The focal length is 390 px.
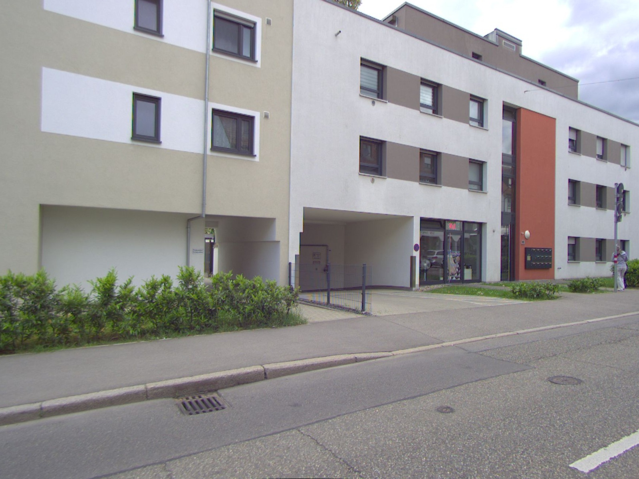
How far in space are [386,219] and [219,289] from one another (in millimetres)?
11314

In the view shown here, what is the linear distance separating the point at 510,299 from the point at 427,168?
857 centimetres

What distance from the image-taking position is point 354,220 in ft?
63.4

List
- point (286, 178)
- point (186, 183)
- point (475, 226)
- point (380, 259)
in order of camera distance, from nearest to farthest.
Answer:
point (186, 183), point (286, 178), point (380, 259), point (475, 226)

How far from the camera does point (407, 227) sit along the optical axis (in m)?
15.9

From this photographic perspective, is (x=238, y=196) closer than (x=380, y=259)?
Yes

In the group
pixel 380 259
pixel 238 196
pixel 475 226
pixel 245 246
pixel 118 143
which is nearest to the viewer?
pixel 118 143

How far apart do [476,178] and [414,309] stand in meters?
11.3

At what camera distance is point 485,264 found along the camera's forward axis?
60.1ft

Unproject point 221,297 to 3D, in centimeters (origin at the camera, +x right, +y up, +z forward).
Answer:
(-172, -98, 688)

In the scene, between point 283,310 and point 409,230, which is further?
point 409,230

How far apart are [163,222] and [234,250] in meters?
5.18

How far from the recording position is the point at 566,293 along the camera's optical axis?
12437mm

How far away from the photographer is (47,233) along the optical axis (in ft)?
33.9

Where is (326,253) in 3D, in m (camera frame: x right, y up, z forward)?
(0.34, -0.69, 20.62)

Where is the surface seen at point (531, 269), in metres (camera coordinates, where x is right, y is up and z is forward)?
(10.75, -1.46, 20.37)

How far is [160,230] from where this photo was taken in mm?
11907

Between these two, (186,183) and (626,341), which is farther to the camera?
(186,183)

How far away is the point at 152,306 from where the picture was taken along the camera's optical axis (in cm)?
627

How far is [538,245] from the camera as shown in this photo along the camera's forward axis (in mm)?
20547

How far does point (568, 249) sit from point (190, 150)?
21.4m

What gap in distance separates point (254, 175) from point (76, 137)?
4.81 metres

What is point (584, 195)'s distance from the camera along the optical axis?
23.2m
